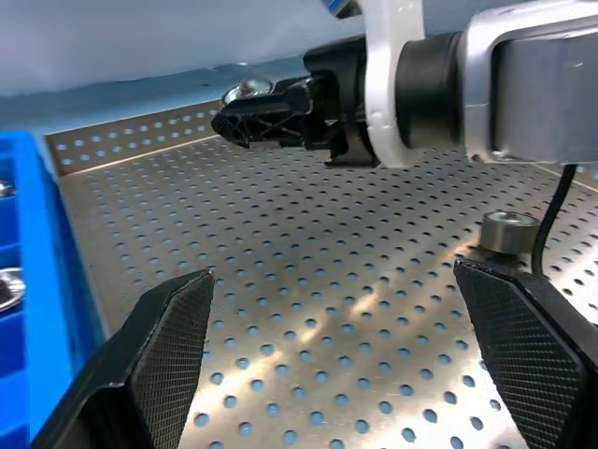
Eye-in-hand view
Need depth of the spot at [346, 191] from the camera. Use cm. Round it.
35 centimeters
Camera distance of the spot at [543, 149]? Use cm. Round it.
12 centimeters
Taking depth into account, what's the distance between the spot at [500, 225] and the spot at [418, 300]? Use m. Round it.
0.09 meters
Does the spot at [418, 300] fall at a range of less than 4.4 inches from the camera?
no
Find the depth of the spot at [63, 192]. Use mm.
324 millimeters
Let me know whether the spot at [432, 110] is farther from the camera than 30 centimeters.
no
